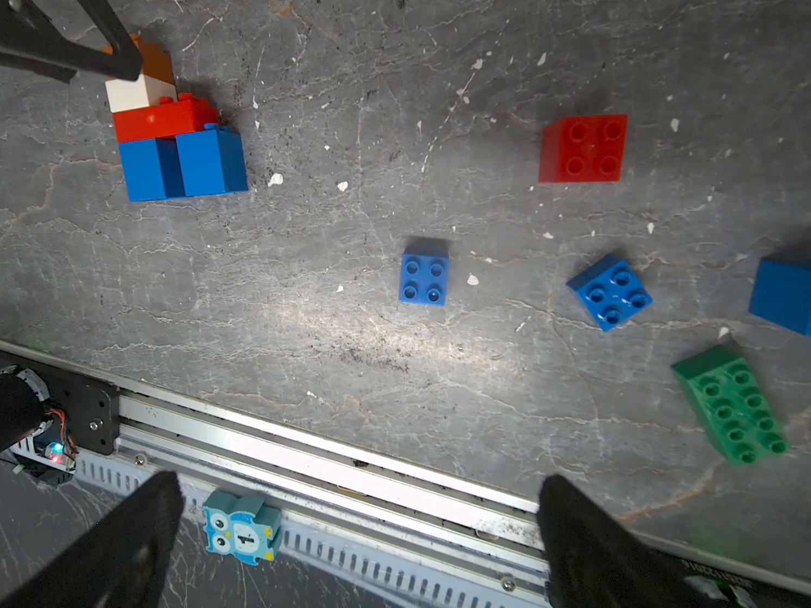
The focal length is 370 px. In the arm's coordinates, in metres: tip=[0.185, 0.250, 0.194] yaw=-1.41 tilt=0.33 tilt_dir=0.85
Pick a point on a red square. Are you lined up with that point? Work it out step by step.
Red square: pixel (584, 146)
Where the gripper would land: (417, 308)
Error right in the image ≈ 0.086 m
Error up in the image ≈ 0.095 m
Image right, in the arm's axes = (cos(yaw), sin(yaw)) = (cos(-1.41), sin(-1.41)) = (0.160, -0.987)
Image up, in the arm's axes = (-sin(yaw), cos(yaw)) = (0.987, 0.160)
Move = error right × image right + error up × image up = 0.086 × (0.160, -0.987) + 0.095 × (0.987, 0.160) = (0.108, -0.070) m
Goal = tip + move = (0.185, 0.250) + (0.108, -0.070) = (0.293, 0.180) m
Distance to move = √(0.108² + (-0.070)²) = 0.129 m
Lined up (within 0.02 m)? 0.129 ≥ 0.02, so no
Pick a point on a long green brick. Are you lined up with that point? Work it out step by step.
Long green brick: pixel (729, 404)
Where the gripper would land: (417, 308)
Error right in the image ≈ 0.191 m
Error up in the image ≈ -0.044 m
Image right, in the arm's axes = (cos(yaw), sin(yaw)) = (cos(-1.41), sin(-1.41)) = (0.160, -0.987)
Image up, in the arm's axes = (-sin(yaw), cos(yaw)) = (0.987, 0.160)
Move = error right × image right + error up × image up = 0.191 × (0.160, -0.987) + (-0.044) × (0.987, 0.160) = (-0.013, -0.196) m
Goal = tip + move = (0.185, 0.250) + (-0.013, -0.196) = (0.172, 0.054) m
Distance to move = √((-0.013)² + (-0.196)²) = 0.196 m
Lined up (within 0.02 m)? 0.196 ≥ 0.02, so no
